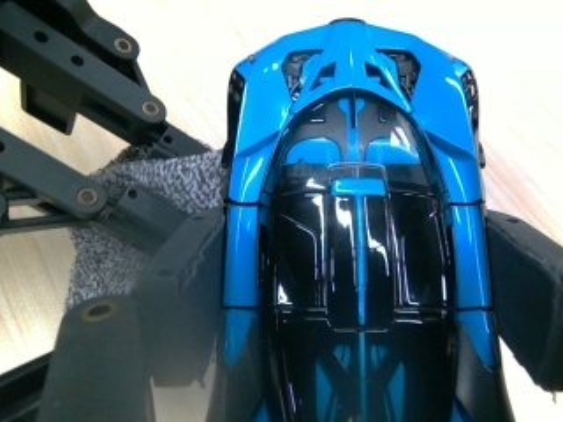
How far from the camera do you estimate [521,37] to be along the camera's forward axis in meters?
0.218

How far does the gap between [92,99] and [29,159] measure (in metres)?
0.034

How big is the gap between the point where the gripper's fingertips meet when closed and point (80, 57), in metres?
0.096

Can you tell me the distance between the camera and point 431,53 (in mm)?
90

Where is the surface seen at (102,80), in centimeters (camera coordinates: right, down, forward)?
(-5.5, -4.1, 12.3)

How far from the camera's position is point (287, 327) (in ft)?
0.268

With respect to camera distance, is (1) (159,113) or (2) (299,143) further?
(1) (159,113)

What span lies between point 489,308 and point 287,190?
0.162 feet

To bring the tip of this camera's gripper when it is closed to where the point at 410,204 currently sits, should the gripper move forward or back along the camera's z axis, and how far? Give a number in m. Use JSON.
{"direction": "back", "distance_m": 0.032}

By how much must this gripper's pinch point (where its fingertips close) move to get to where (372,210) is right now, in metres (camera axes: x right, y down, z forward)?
(0.000, -0.007, -0.032)

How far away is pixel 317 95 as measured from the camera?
0.293ft

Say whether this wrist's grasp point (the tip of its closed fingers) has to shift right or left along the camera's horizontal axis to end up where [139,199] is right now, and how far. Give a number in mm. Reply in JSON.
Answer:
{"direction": "left", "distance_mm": 59}

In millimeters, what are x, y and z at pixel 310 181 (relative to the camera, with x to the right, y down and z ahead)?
(7, -6, 85)

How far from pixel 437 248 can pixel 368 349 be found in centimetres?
2.5

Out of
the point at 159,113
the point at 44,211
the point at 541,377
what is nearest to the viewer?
the point at 541,377

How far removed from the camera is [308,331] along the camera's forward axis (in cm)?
8.0

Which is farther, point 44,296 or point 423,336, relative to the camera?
point 44,296

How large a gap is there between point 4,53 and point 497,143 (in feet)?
0.693

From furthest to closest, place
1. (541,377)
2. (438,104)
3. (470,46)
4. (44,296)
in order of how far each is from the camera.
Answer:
1. (470,46)
2. (44,296)
3. (438,104)
4. (541,377)

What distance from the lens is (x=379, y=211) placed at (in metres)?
0.079

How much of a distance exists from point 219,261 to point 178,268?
1.6 centimetres

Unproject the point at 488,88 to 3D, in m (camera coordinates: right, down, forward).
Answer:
(0.119, -0.070, 0.208)

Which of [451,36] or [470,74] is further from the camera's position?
[451,36]

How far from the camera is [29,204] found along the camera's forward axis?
4.18 inches

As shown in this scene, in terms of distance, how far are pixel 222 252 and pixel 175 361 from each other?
0.025 metres

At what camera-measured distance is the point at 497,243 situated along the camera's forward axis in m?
0.076

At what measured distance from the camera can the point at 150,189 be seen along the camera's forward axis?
115 mm
